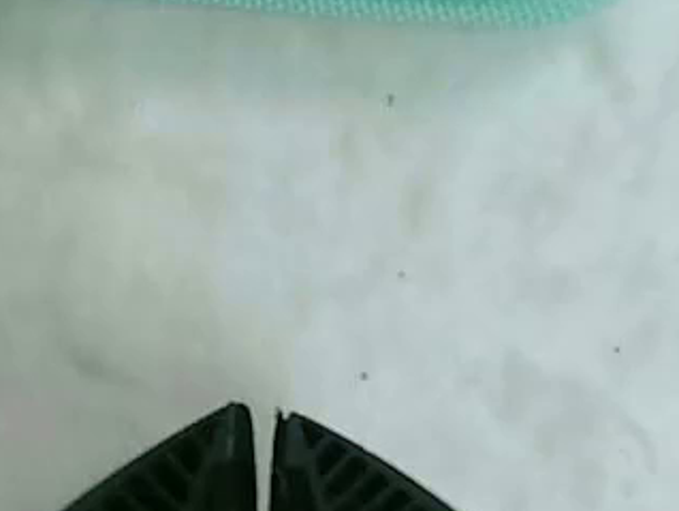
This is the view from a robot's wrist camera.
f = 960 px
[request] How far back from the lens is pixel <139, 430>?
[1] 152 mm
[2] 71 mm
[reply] 1
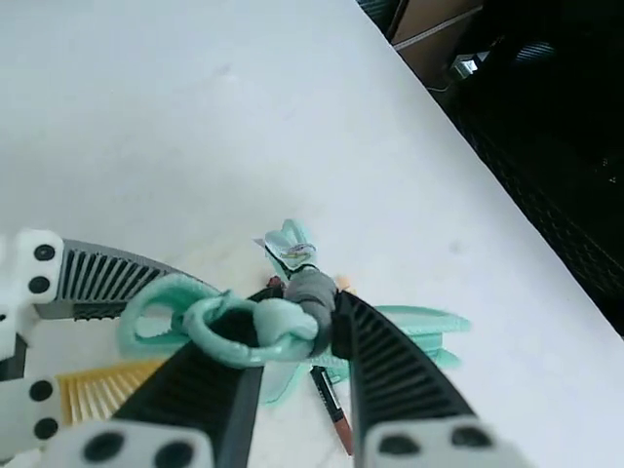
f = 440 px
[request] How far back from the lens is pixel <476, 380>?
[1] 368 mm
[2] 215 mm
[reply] 1
